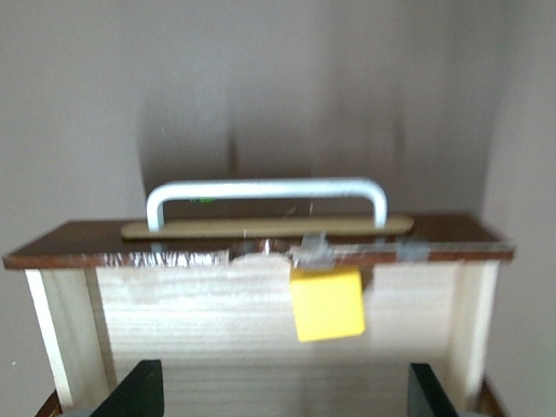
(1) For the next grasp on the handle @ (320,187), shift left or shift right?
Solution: Right.
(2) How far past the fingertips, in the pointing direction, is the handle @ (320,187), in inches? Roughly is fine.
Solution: Approx. 5 in.
